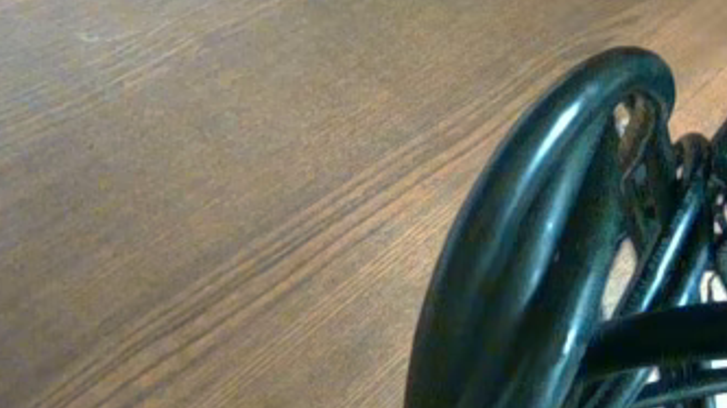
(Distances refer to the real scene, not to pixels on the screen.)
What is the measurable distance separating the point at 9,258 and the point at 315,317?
0.525ft

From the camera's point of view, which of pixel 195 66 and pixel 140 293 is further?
pixel 195 66

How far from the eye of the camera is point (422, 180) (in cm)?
43.9

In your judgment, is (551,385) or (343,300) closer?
(551,385)

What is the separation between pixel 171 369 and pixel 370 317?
103mm

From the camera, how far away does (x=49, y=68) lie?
0.462 metres

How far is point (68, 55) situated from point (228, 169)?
132mm

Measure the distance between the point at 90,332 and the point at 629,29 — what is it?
0.433 metres

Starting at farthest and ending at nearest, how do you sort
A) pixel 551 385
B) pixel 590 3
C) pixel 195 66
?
pixel 590 3, pixel 195 66, pixel 551 385

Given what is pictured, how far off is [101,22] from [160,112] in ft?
0.284

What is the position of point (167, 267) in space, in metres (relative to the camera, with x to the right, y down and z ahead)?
(-0.103, 0.034, 0.393)

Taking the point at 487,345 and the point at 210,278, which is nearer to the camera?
the point at 487,345

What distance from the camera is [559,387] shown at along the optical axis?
0.081m

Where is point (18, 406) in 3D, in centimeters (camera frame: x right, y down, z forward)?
(-15.9, 9.5, 34.7)

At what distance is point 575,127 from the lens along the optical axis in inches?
3.54

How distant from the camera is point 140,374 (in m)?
0.360

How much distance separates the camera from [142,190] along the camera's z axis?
0.418m

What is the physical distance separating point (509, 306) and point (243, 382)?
297mm

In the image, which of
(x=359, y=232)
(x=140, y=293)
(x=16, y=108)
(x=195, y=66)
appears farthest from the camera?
(x=195, y=66)

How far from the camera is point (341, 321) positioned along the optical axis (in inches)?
15.07

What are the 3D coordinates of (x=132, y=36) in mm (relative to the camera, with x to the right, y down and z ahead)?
(-149, -109, 485)

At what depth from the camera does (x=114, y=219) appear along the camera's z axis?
407 millimetres

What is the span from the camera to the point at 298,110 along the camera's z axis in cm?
46.2
